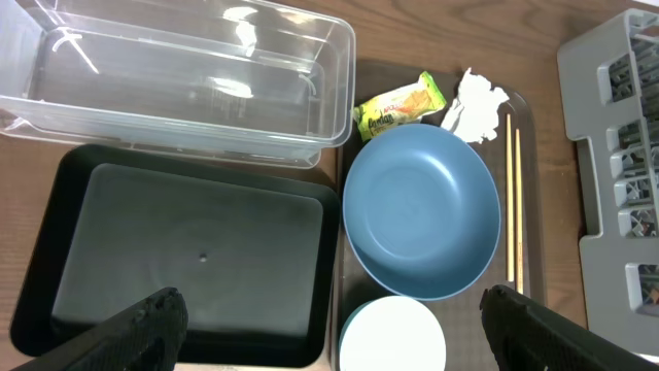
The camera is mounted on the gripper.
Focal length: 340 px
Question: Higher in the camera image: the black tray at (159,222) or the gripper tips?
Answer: the black tray at (159,222)

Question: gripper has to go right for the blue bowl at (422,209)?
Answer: yes

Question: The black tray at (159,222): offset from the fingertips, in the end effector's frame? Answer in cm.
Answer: left 18.1 centimeters, down 11.5 centimeters and forward 22.4 centimeters

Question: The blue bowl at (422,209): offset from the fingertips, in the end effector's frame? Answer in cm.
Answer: right 11.5 centimeters, down 14.2 centimeters and forward 29.8 centimeters

